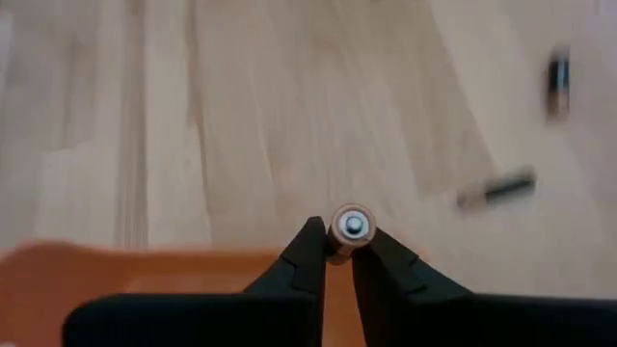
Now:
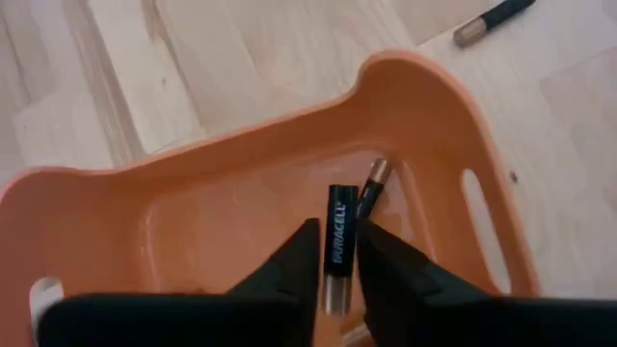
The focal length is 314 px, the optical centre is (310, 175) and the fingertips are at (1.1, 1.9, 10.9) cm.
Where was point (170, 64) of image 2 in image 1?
[197, 148]
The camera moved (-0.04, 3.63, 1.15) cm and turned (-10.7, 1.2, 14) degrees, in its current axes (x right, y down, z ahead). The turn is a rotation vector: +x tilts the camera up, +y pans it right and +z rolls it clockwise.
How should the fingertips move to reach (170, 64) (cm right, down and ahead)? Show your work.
Same point in image 1: (197, 148)
Lens distortion: small
With the camera's turn undone = (197, 148) rotated by (10.7, -1.2, -14) degrees = (176, 118)
Disparity in y = 118 - 64 = 54 px
Pixels from centre = 118 - 175 = -57 px
Depth = (focal length × move down - pixels from centre × move ahead) / disparity = (314 × 3.63 - (-57) × 1.15) / 54 = (1139.82 - (-65.55)) / 54 = 1205.37 / 54 = 22.3 cm
Right of the camera = (x - centre x) × depth / focal length = (170 - 310) × 22.3 / 314 = -9.9 cm
Down from the camera = (y - centre y) × depth / focal length = (64 - 175) × 22.3 / 314 = -7.9 cm
Offset = (right, down, depth) - fingertips = (-9.9, -7.9, 22.3) - (1.1, 1.9, 10.9) = (-11.0, -9.8, 11.4) cm
Between the fingers? no
